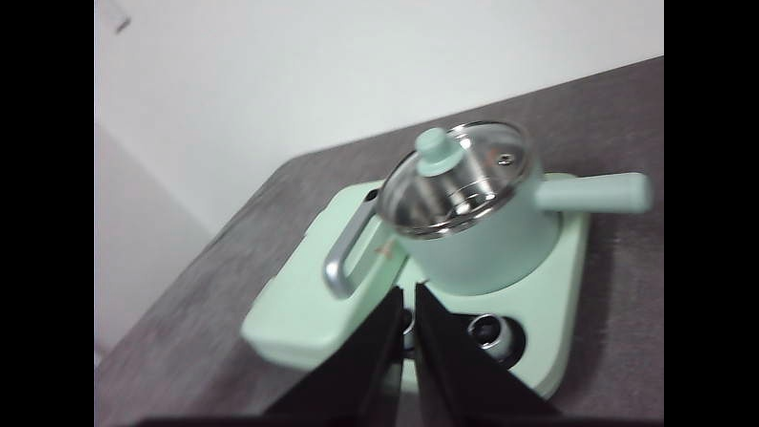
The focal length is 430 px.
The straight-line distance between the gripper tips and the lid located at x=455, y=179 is 287mm.
